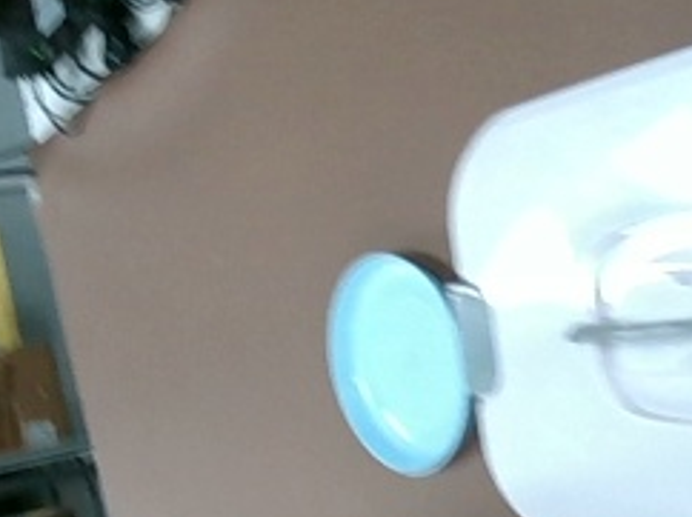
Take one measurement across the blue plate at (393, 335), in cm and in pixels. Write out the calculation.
True span ≈ 18.5 cm
Edge pixels: (375, 256), (421, 474)
Span in the image = √((421 − 375)² + (474 − 256)²) = 223 px
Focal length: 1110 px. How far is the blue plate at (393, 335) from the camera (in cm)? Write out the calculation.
Depth = focal length × true span ÷ span in the image = 1110 × 18.5 ÷ 223 = 92.1 cm
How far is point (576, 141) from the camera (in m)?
0.543
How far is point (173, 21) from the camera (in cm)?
114.0
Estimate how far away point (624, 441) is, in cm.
55.7
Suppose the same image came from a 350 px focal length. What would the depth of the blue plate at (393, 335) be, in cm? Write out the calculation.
Depth = focal length × true span ÷ span in the image = 350 × 18.5 ÷ 223 = 29.0 cm
